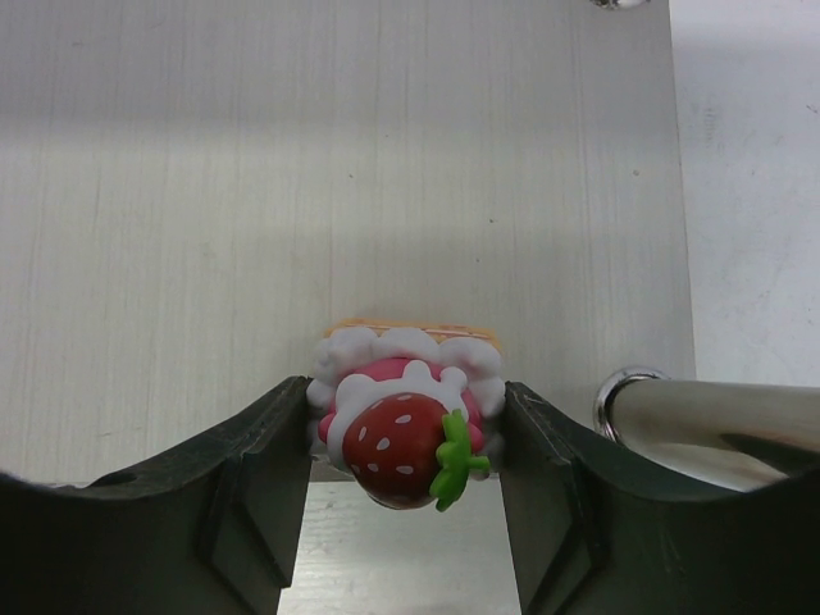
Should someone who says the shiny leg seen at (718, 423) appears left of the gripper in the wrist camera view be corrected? yes
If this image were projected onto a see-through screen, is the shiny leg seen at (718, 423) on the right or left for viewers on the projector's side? right
